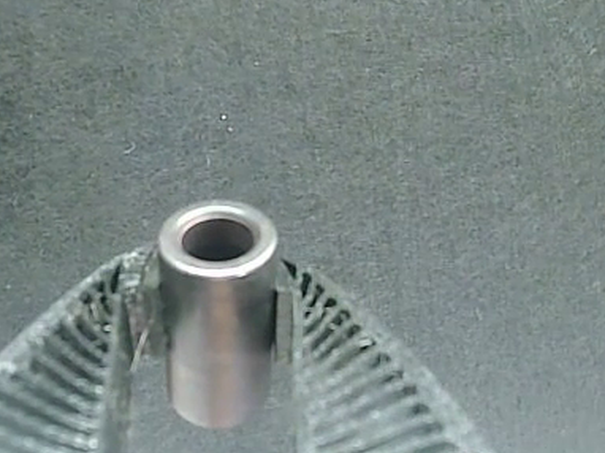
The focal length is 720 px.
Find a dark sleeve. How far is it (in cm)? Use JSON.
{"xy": [216, 342], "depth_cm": 11.9}
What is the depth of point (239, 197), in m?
0.225
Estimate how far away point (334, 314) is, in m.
0.110
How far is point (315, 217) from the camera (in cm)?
23.2
